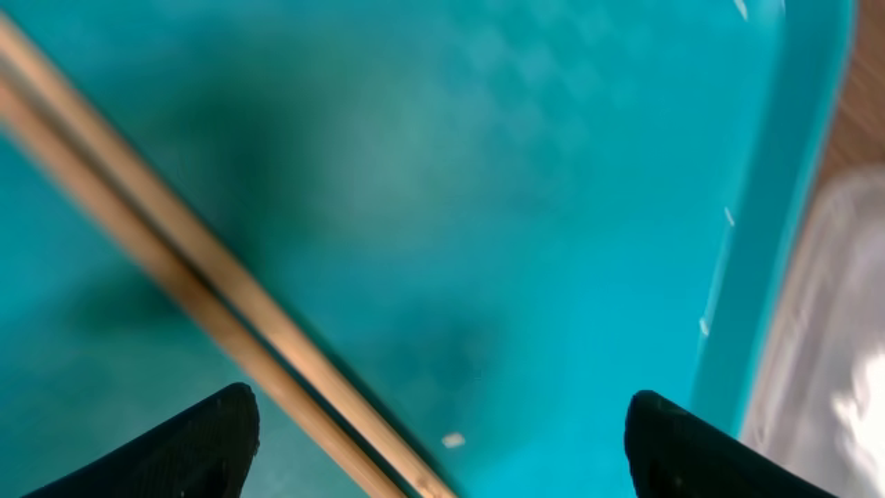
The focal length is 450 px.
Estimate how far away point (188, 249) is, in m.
0.12
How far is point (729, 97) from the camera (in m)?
0.17
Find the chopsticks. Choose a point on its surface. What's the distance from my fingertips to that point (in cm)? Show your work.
Where the fingertips would meet: at (439, 409), depth ≈ 9.5 cm
Chopsticks: at (165, 277), depth ≈ 11.6 cm
Forward = object depth - fingertip depth = 11.6 - 9.5 = 2.1 cm
Right of the fingertips ≈ -7.1 cm
Down from the fingertips ≈ -2.7 cm
Total distance = √(forward² + right² + down²) = √(2.1² + (-7.1)² + (-2.7)²) = 7.9 cm
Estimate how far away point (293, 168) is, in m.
0.12
